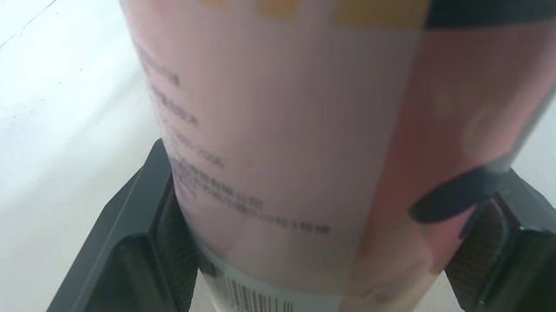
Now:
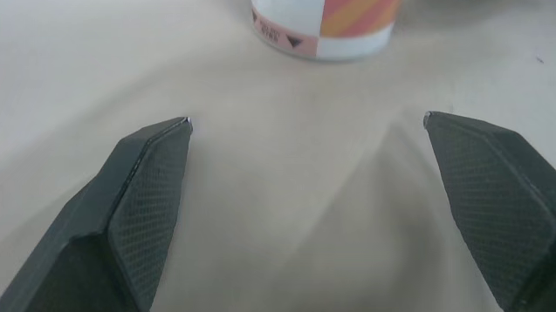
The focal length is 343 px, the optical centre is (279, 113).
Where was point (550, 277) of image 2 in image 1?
on the gripper
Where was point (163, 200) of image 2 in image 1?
on the gripper
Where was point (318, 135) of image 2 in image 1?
out of view
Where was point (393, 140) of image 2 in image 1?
out of view
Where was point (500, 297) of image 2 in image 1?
on the gripper
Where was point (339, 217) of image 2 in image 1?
out of view
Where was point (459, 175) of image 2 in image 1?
on the gripper
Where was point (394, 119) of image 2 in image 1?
out of view
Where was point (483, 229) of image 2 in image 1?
on the gripper
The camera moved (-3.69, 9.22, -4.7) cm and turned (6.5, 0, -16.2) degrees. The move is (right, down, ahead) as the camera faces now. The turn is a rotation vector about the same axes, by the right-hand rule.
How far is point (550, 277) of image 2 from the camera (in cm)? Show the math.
Match in image 1: it moves with the camera, so can't triangulate
Depth ≈ 5.8 cm
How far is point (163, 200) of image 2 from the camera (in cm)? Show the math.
Match in image 1: it moves with the camera, so can't triangulate
Depth ≈ 7.8 cm
